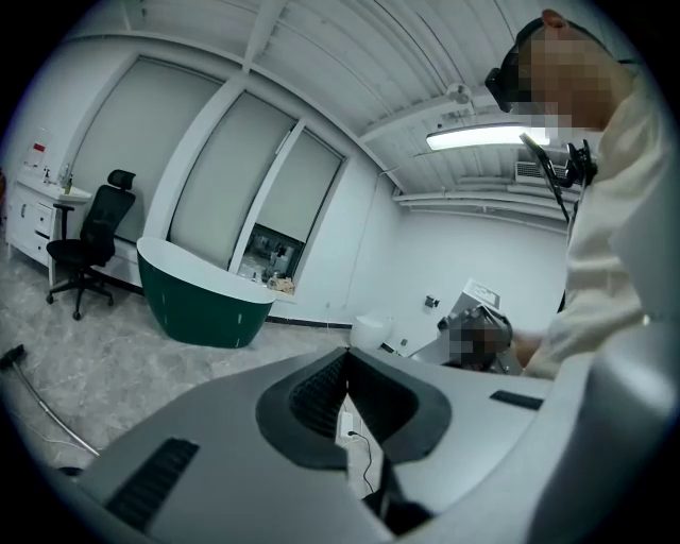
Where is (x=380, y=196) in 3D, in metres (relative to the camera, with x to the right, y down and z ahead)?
(0.655, -1.279, 2.548)

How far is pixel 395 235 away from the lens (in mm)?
2940

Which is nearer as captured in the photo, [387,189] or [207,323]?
[207,323]

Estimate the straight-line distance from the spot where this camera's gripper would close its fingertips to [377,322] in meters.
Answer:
2.400

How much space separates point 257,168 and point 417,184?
8.274ft

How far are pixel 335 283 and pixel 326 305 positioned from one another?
0.381 m

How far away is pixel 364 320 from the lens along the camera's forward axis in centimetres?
227.5

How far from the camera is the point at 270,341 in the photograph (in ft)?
5.236

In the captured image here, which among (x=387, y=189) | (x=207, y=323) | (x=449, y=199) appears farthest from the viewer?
(x=387, y=189)

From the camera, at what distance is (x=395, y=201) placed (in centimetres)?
276.5

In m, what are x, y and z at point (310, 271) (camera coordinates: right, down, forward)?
(-0.437, 0.006, 2.196)

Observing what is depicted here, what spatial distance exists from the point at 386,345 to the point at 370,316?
609 millimetres

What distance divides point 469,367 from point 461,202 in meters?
2.568

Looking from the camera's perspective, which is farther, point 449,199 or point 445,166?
point 449,199

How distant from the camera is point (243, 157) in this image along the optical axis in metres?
1.459

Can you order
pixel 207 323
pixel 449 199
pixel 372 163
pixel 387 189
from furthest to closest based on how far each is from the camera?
1. pixel 387 189
2. pixel 372 163
3. pixel 449 199
4. pixel 207 323

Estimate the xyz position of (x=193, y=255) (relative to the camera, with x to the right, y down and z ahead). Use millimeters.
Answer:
(-1494, -157, 1275)

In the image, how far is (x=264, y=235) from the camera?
6.226ft

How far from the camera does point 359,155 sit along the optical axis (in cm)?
211.9

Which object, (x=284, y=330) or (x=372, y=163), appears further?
(x=372, y=163)

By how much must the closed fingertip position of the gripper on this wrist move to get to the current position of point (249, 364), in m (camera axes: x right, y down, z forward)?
(-0.795, 0.743, 1.024)

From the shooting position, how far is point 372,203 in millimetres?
2484

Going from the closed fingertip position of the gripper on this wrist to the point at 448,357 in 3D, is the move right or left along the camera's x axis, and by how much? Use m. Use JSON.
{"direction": "right", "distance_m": 0.106}

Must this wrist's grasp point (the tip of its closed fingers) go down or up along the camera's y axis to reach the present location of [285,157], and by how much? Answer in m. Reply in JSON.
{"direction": "up", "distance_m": 1.406}

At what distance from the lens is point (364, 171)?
225.0 cm

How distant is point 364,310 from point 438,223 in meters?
2.023

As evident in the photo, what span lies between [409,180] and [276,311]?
9.894 ft
